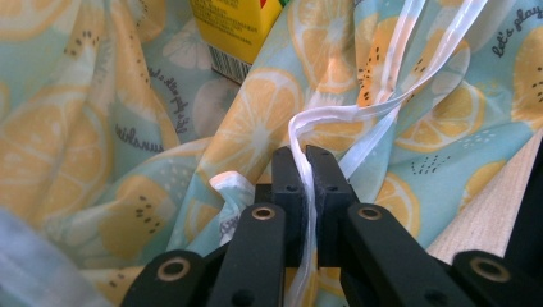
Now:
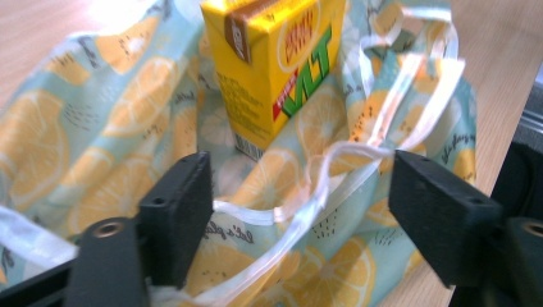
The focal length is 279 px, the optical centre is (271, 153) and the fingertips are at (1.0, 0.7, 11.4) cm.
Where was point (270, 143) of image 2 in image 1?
[256, 58]
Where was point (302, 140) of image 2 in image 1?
[302, 51]
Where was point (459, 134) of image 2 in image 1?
[526, 9]
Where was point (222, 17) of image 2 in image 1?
out of view
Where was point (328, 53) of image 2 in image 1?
out of view
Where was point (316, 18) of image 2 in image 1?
out of view
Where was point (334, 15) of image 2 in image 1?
out of view
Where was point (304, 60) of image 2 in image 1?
out of view
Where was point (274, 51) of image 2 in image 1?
out of view
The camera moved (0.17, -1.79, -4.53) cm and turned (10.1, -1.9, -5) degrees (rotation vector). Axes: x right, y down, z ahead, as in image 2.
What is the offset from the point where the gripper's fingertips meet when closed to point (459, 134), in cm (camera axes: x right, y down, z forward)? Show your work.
In image 1: (526, 9)
Lens distortion: small
Corrected for the turn = (526, 9) rotated by (-10.1, 1.9, 5) degrees = (535, 85)
Parallax in x = 535 − 459 = 76 px
Pixels from centre = 535 − 271 = 264 px
Depth = (focal length × move right − pixels from centre × move ahead) ÷ parallax = (279 × 0.17 − 264 × (-4.53)) ÷ 76 = (47.43 − (-1195.92)) ÷ 76 = 1243.35 ÷ 76 = 16.4 cm
Right of the camera = (x − centre x) × depth ÷ focal length = (459 − 271) × 16.4 ÷ 279 = 11.1 cm
Down from the camera = (y − centre y) × depth ÷ focal length = (134 − 153) × 16.4 ÷ 279 = -1.1 cm
From the fingertips = (right, down, depth) − fingertips = (11.1, -1.1, 16.4) − (1.0, 0.7, 11.4) = (10.1, -1.8, 5.0) cm
If I closed now, would that point be between the fingertips? no
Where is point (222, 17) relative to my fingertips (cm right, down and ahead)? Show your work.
In image 1: out of view, so can't triangulate
Depth by eye ≈ 12.3 cm
Right of the camera = (x − centre x) × depth ÷ focal length = (222 − 271) × 12.3 ÷ 279 = -2.2 cm
Down from the camera = (y − centre y) × depth ÷ focal length = (17 − 153) × 12.3 ÷ 279 = -6.0 cm
From the fingertips = (right, down, depth) − fingertips = (-2.2, -6.0, 12.3) − (1.0, 0.7, 11.4) = (-3.2, -6.7, 0.9) cm
If I closed now, would that point be between the fingertips? no
